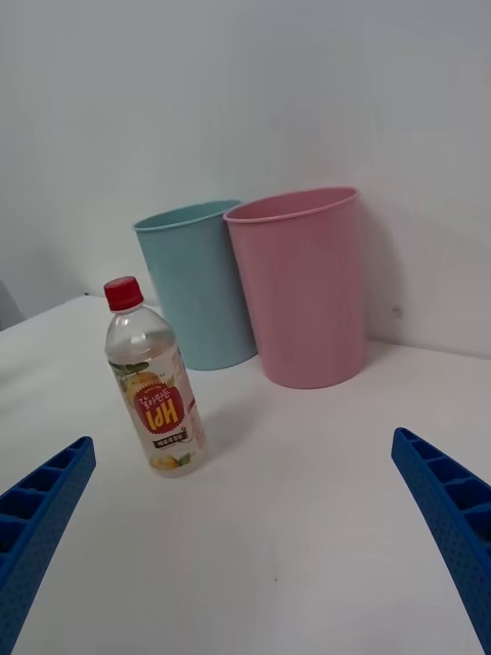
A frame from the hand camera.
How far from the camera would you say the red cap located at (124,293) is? The red cap located at (124,293) sits about 354 mm away.
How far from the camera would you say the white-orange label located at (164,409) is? The white-orange label located at (164,409) sits about 389 mm away.
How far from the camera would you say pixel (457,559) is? Pixel (457,559) sits about 94 mm away.
